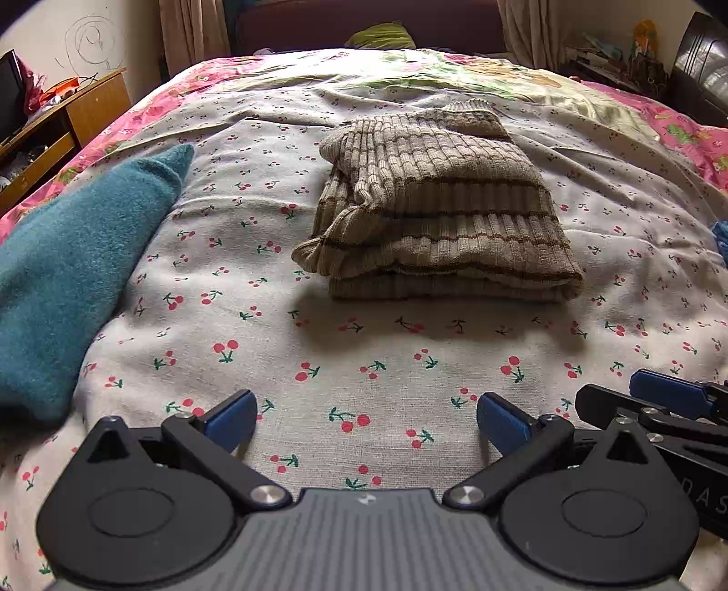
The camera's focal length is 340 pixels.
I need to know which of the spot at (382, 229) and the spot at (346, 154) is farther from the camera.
The spot at (346, 154)

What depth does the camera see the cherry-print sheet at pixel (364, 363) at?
7.0 inches

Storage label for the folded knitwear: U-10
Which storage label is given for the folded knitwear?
The folded knitwear's storage label is U-10.

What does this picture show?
A black gripper is held over a bed with a cherry-print sheet, where a striped knitted garment lies folded near a blue cloth item.

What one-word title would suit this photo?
Bedroom

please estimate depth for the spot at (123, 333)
7.4 inches

